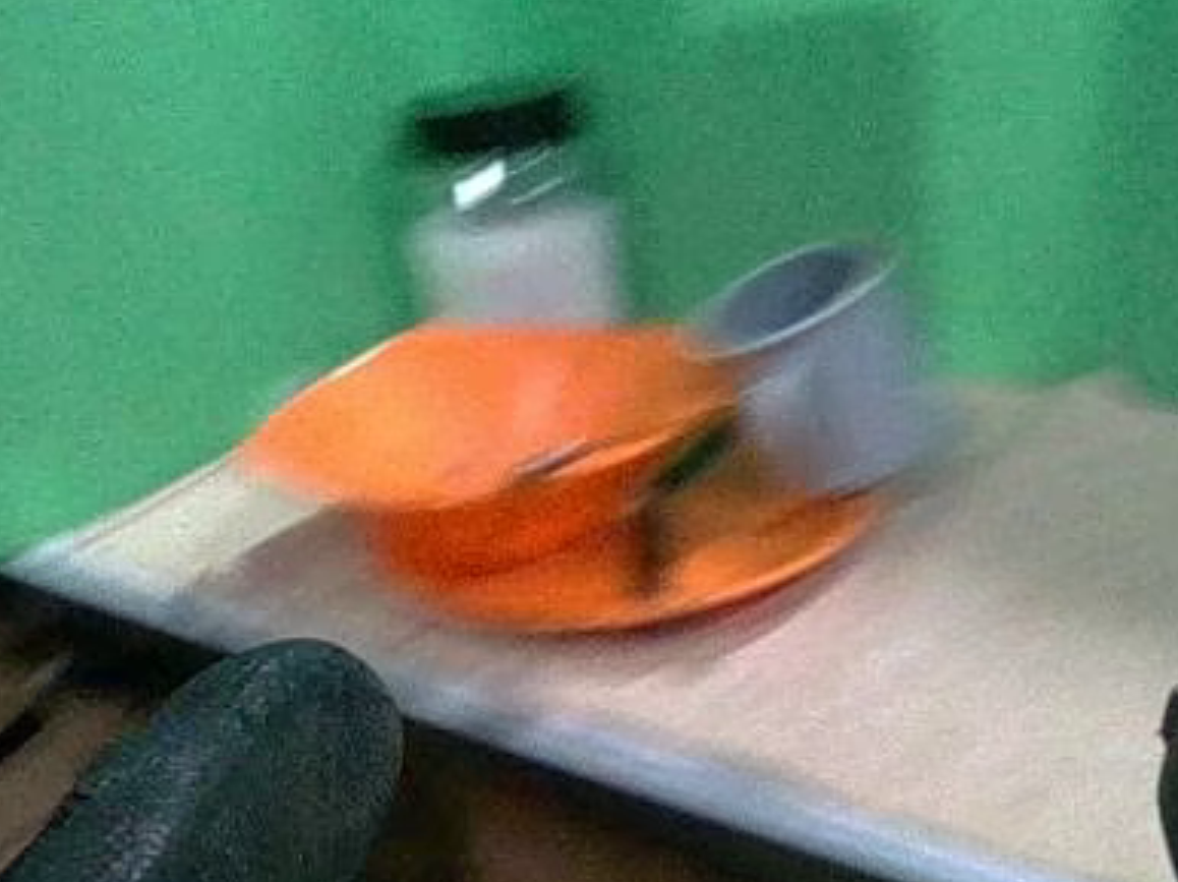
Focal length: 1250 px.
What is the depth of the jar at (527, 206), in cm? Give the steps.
True size ≈ 9.7 cm
Edge pixels: (419, 206), (611, 206)
Apparent size = 611 − 419 = 192 px
Depth = focal length × true size ÷ apparent size = 1250 × 9.7 ÷ 192 = 63.2 cm
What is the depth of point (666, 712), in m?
0.393
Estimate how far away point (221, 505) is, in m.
0.580
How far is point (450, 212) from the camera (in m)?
0.620
